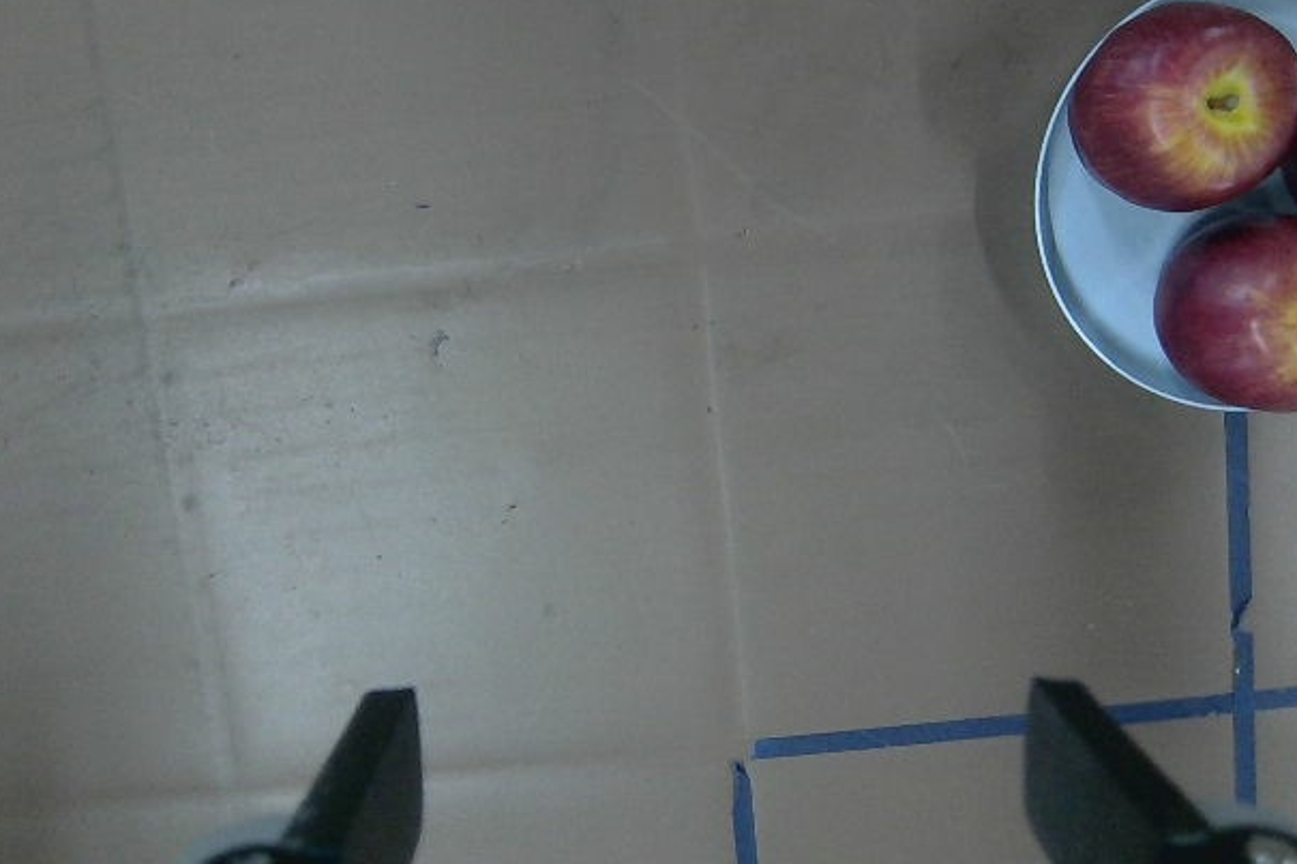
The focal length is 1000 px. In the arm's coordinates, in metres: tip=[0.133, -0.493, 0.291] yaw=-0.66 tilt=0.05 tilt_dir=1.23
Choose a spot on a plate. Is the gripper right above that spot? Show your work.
Plate: at (1102, 243)
Spot straight below the gripper: (686, 442)
Gap right in the image ≈ 0.183 m
Gap up in the image ≈ 0.085 m
Image right, in the arm's axes = (cos(yaw), sin(yaw)) = (cos(-0.66), sin(-0.66)) = (0.790, -0.613)
Image up, in the arm's axes = (-sin(yaw), cos(yaw)) = (0.613, 0.790)
Move = gap right × image right + gap up × image up = 0.183 × (0.790, -0.613) + 0.085 × (0.613, 0.790) = (0.197, -0.045) m
New position = tip + move = (0.133, -0.493) + (0.197, -0.045) = (0.330, -0.538) m
Distance to move = √(0.197² + (-0.045)²) = 0.202 m
Lined up (within 0.02 m)? 0.202 ≥ 0.02, so no
